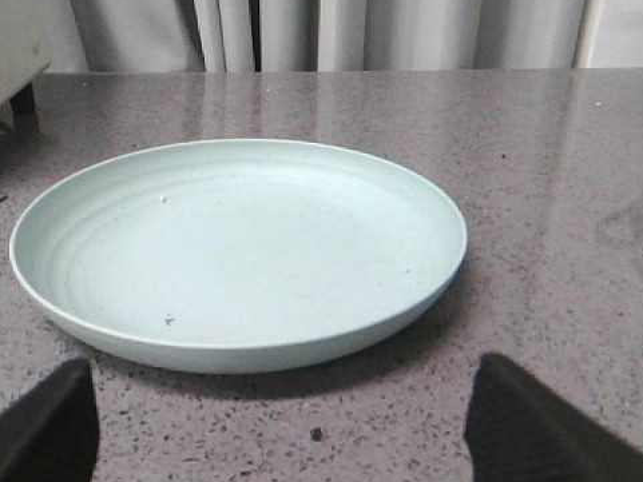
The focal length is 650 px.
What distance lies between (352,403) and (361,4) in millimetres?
514

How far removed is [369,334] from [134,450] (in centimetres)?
8.8

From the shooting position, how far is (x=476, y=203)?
388 mm

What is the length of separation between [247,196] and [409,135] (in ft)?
0.56

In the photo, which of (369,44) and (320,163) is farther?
(369,44)

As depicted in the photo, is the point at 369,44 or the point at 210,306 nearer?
the point at 210,306

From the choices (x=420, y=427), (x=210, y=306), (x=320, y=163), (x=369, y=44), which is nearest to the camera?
(x=420, y=427)

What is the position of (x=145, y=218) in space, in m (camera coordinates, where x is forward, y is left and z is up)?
(0.346, 0.094, 0.012)

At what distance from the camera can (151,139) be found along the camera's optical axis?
0.47 meters

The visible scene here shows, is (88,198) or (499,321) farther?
(88,198)

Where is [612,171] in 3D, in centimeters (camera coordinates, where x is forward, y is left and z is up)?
(43.6, -18.9, 4.5)

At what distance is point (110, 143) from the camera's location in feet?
1.52

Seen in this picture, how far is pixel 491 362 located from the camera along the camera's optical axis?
0.372 feet

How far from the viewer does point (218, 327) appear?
26.6 cm

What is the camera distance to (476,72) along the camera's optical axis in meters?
0.67

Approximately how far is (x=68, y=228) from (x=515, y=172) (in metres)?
0.28

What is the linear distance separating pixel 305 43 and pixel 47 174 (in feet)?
1.13

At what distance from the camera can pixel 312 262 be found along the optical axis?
313 millimetres

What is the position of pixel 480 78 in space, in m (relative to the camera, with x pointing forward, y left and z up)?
(0.646, -0.155, 0.160)

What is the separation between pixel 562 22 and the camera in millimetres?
676

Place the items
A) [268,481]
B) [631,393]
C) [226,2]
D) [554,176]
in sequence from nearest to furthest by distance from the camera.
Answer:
[268,481], [631,393], [554,176], [226,2]

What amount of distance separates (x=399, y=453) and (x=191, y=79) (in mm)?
490

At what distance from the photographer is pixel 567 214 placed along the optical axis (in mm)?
379
